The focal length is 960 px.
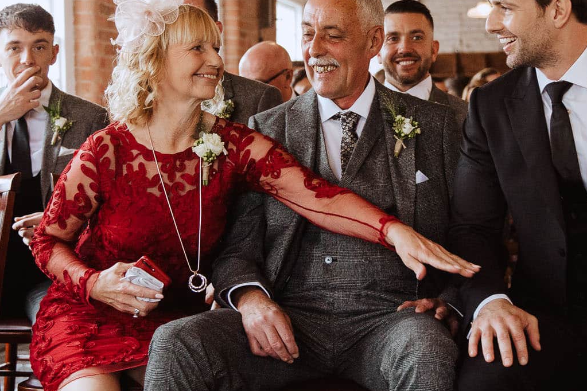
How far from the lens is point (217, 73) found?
2.74 metres

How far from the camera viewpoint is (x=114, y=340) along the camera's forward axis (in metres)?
2.60

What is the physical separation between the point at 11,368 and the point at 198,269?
1361 millimetres

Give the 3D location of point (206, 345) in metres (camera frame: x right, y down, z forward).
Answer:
(-0.21, 0.37, 2.39)

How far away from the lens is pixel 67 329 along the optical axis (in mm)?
2617

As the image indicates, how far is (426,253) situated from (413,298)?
34 centimetres

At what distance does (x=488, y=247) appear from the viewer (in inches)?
103

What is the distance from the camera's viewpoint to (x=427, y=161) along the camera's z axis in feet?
9.51

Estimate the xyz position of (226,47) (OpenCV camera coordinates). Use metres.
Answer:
(-0.78, -1.76, 11.38)

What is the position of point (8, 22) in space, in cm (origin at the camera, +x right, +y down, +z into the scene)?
(-114, -70, 392)

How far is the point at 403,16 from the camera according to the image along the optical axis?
485cm

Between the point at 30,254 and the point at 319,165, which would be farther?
the point at 30,254

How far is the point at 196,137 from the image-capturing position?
9.17 ft

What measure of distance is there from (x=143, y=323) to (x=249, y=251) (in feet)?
1.20

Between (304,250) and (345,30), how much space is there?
69 centimetres

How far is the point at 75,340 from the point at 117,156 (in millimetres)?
522

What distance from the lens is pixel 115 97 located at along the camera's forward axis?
279cm

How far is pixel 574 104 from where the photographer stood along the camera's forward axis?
2.59 metres

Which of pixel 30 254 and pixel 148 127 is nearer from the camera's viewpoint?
pixel 148 127

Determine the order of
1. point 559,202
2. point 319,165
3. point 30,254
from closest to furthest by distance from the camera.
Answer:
1. point 559,202
2. point 319,165
3. point 30,254

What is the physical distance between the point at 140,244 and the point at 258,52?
275 cm

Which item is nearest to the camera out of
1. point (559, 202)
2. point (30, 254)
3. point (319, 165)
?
point (559, 202)
